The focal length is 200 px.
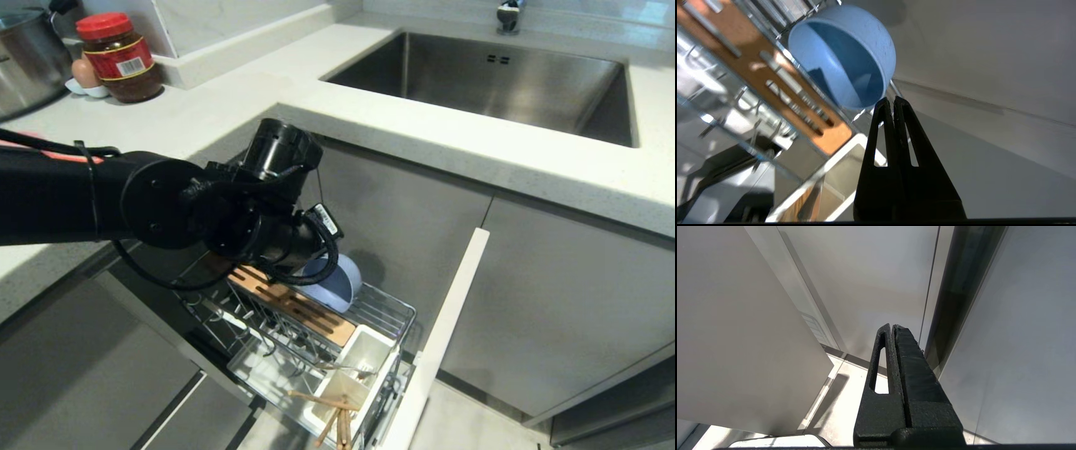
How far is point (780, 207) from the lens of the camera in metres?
0.256

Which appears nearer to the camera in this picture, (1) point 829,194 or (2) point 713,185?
(1) point 829,194

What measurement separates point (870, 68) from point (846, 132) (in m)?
0.085

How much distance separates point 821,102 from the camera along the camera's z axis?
0.764 feet

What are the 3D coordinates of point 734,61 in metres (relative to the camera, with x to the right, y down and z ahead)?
(-0.132, -0.048, 0.188)

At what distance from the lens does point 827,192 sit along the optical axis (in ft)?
0.998

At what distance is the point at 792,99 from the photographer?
0.219 meters

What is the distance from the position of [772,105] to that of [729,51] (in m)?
0.061

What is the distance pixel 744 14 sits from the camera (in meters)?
0.180

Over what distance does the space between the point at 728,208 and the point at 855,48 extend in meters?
0.589

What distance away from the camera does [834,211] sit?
0.933ft

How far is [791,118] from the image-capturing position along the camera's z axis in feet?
0.736

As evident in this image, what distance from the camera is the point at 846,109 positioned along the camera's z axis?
0.258 metres

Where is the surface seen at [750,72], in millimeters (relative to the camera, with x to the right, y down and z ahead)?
(-122, -39, 196)

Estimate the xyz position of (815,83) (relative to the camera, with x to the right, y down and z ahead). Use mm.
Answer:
(-67, -33, 227)

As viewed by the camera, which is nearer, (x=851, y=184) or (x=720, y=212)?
(x=851, y=184)

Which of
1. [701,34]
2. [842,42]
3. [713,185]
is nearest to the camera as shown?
[701,34]

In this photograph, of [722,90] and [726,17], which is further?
[722,90]

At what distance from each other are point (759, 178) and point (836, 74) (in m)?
0.450

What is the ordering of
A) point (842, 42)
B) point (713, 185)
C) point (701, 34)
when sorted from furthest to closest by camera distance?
point (713, 185)
point (842, 42)
point (701, 34)

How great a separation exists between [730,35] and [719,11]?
0.79 inches

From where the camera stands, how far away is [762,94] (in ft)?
0.677

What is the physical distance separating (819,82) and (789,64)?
0.145ft
